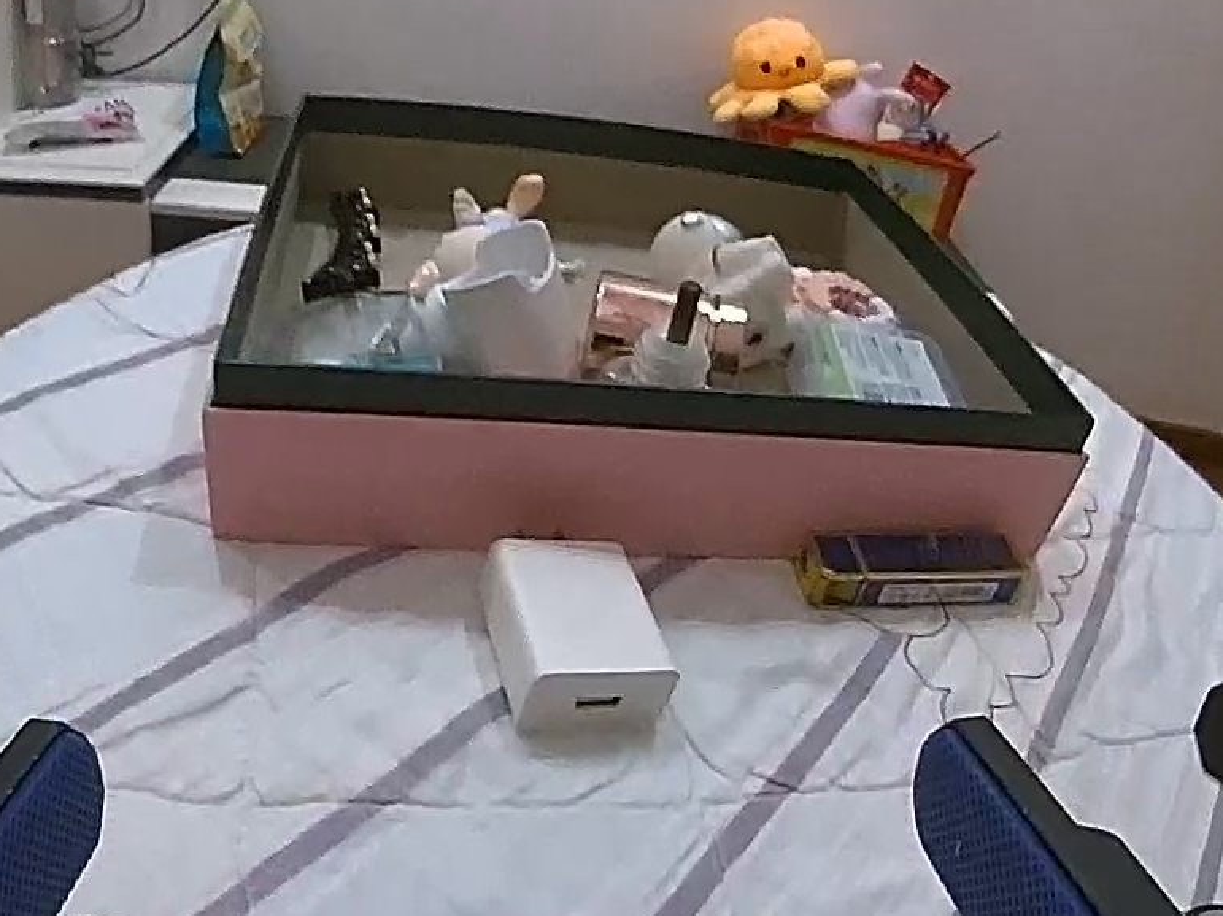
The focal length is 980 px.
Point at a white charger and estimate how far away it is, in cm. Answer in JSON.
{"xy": [577, 638], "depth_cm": 23.8}
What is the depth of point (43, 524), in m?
0.266
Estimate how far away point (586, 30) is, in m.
1.395
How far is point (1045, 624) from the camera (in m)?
0.287
